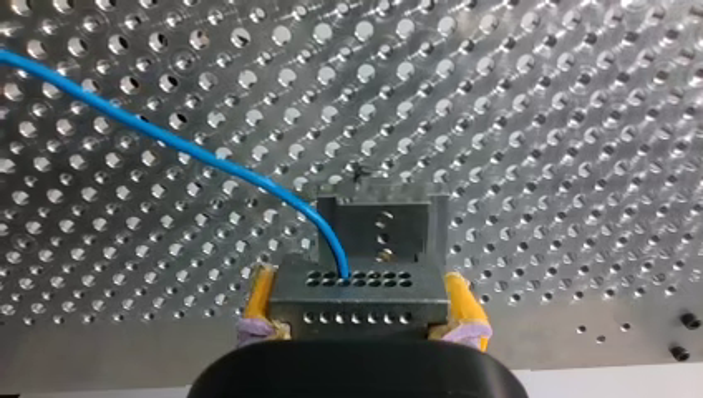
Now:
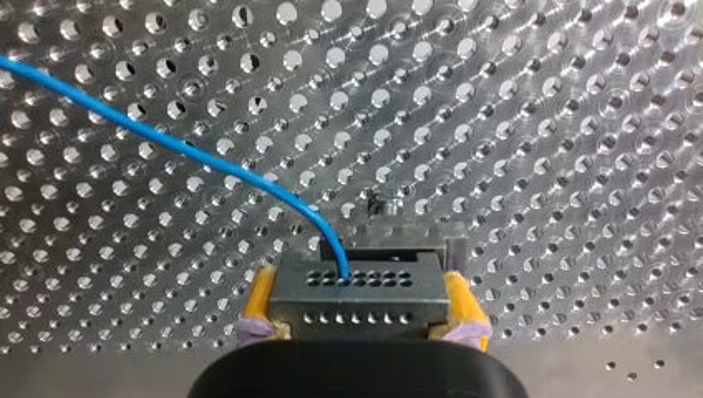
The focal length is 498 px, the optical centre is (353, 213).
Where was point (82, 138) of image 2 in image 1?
[74, 112]
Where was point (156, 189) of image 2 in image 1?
[149, 161]
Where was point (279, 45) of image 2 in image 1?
[268, 21]
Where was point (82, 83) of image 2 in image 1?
[75, 56]
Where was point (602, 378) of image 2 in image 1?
[574, 342]
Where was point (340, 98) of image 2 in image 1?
[327, 73]
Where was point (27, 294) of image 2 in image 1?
[20, 266]
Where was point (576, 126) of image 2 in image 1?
[548, 102]
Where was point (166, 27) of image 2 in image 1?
[158, 2]
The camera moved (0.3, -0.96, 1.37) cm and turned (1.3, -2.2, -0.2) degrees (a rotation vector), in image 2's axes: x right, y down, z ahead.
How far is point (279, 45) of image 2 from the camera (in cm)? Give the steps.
In image 1: (268, 21)
Lens distortion: small
Without the rotation = (268, 21) rotated by (-1.3, 2.2, 0.2) degrees = (289, 35)
Shift in x = 289 - 279 = 10 px
Pixels from centre = 289 - 353 = -64 px
Depth = (focal length · move right - pixels from centre · move ahead) / shift = (498 · 0.3 - (-64) · 1.37) / 10 = (149.4 - (-87.68)) / 10 = 237.08 / 10 = 23.7 cm
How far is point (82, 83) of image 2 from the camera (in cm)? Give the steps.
In image 1: (75, 56)
Lens distortion: small
Without the rotation = (75, 56) rotated by (-1.3, 2.2, 0.2) degrees = (102, 70)
Shift in x = 102 - 82 = 20 px
Pixels from centre = 102 - 353 = -251 px
Depth = (focal length · move right - pixels from centre · move ahead) / shift = (498 · 0.3 - (-251) · 1.37) / 20 = (149.4 - (-343.87)) / 20 = 493.27 / 20 = 24.7 cm
